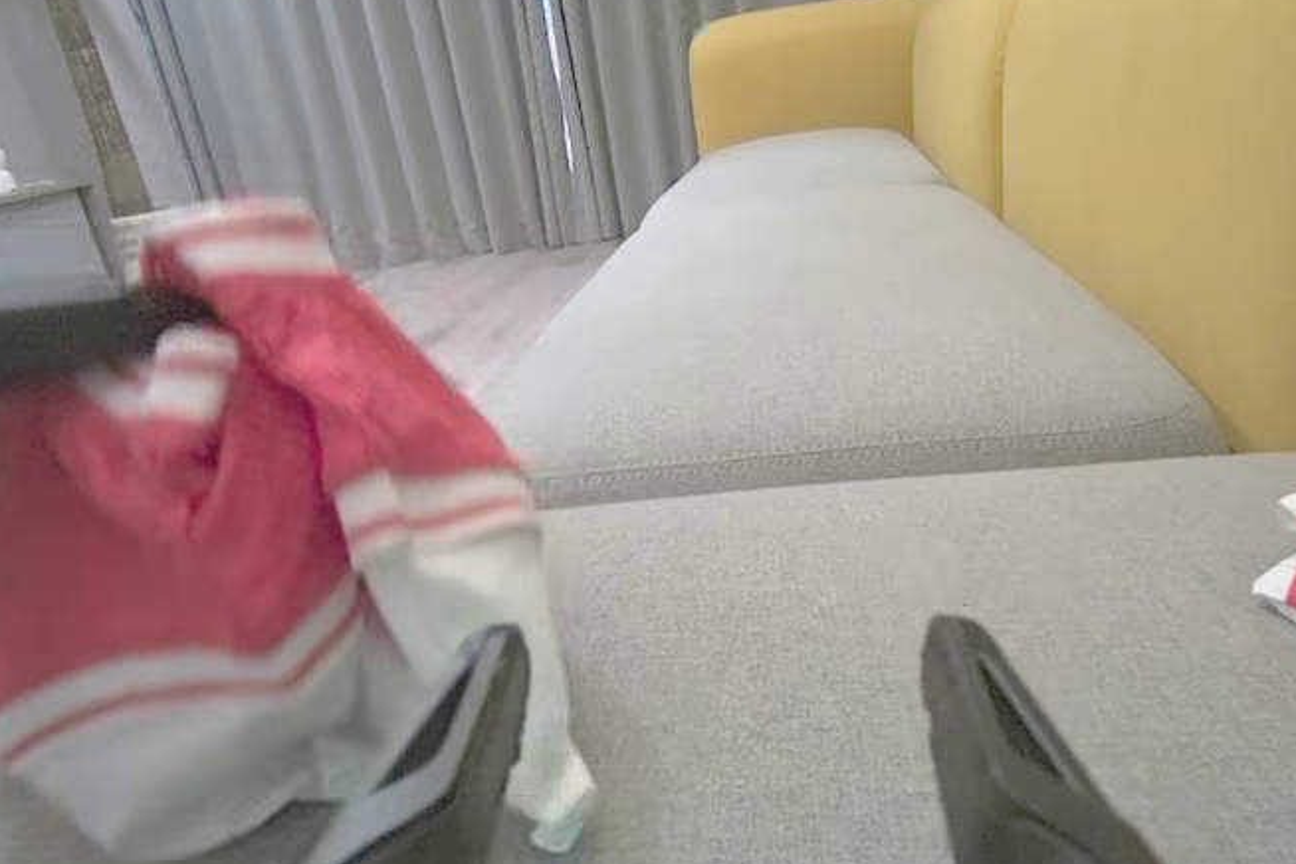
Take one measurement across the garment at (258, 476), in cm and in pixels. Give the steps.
Actual span ≈ 16.8 cm
Edge pixels: (252, 202), (267, 816)
Span in pixels = √((267 − 252)² + (816 − 202)²) = 614 px
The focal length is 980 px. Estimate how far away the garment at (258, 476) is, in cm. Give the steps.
Depth = focal length × actual span / span in pixels = 980 × 16.8 / 614 = 26.8 cm
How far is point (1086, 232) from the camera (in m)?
1.028
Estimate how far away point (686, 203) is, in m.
1.734
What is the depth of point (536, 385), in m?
0.774
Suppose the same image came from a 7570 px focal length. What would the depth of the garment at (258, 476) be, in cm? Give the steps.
Depth = focal length × actual span / span in pixels = 7570 × 16.8 / 614 = 207.1 cm
